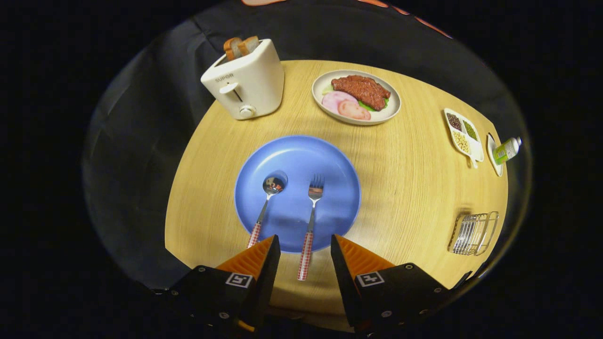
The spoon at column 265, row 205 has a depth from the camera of 23.9 cm.
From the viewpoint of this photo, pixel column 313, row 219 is 23.7 cm away.
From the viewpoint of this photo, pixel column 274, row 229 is 24.4 cm away.
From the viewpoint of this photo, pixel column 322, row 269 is 22.0 cm away.
